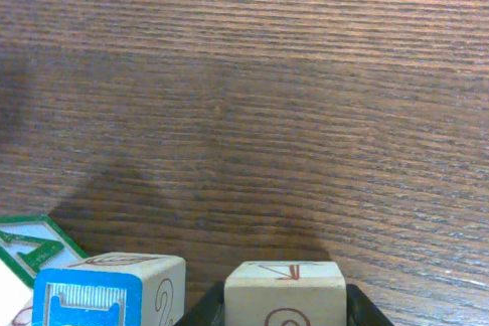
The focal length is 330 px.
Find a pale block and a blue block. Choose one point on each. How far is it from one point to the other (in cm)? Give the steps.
Pale block: pixel (109, 298), depth ≈ 8.3 cm
Blue block: pixel (87, 316), depth ≈ 8.4 cm
Offset in the image plane ≈ 0.8 cm
Depth offset = 8.4 - 8.3 = 0.1 cm
Total distance = sqrt(offset in the image plane^2 + depth offset^2) = sqrt(0.8^2 + 0.1^2) = 0.8 cm
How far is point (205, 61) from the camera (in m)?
0.12
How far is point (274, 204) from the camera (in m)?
0.12
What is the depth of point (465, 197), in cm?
11.0
